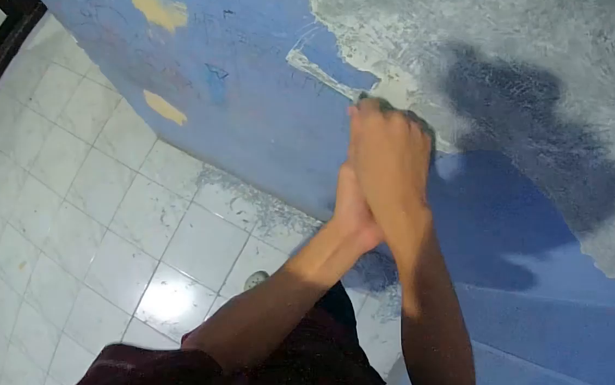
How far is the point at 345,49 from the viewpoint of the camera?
327mm

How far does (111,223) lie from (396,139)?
4.698 feet

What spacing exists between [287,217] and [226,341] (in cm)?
106.8

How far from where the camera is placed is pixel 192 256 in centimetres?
137.7

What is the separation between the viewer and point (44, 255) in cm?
123.3

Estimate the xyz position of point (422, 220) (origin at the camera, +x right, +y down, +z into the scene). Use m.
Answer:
(0.111, 0.026, 0.309)

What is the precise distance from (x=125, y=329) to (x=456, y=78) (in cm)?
152.2

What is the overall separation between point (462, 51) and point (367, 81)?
0.14 meters

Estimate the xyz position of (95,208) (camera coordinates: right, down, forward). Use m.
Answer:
(-0.980, 0.066, 1.328)

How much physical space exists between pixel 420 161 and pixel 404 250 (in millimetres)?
86

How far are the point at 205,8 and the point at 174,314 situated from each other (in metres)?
1.30

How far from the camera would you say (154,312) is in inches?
50.76

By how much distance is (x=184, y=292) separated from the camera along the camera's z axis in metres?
1.33

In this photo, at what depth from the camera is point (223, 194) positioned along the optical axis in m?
1.42

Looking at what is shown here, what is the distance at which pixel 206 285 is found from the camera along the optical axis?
135.8cm

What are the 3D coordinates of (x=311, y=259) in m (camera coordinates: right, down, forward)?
(0.005, 0.075, 0.371)

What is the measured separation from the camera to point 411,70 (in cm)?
30.8

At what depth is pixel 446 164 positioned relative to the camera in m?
0.44
